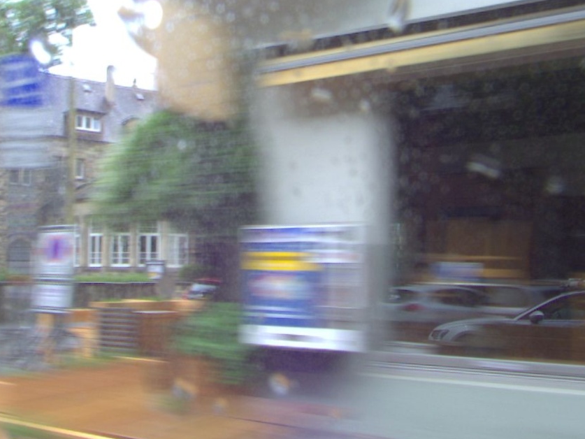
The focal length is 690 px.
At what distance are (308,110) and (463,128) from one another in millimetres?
6617

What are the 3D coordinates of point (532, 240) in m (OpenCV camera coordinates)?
(5.10, 0.44, 15.12)

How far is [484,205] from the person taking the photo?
51.2 feet

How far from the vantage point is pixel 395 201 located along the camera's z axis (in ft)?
21.1

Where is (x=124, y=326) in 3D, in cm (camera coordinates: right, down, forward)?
(-261, 160, 1038)

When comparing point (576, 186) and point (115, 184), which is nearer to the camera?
point (115, 184)

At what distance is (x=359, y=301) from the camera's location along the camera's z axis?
19.3ft

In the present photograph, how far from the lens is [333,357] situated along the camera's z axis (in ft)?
19.1

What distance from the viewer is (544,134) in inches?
452

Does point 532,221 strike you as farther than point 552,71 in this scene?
Yes

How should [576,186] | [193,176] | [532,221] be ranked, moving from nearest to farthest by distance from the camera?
[193,176] < [576,186] < [532,221]

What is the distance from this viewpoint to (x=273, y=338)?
591 cm

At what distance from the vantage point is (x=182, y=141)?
6.66 meters

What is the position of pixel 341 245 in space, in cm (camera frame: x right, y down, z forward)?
(40, 21, 571)

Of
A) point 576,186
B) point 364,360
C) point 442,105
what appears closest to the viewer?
point 364,360

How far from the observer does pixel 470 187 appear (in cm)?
1581

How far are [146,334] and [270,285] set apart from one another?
6.32 meters

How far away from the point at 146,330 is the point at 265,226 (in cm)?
618

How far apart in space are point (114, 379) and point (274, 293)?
4.37m

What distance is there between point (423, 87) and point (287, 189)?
1.48 metres

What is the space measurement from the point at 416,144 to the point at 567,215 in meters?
4.42

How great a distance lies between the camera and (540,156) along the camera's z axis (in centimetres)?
1167
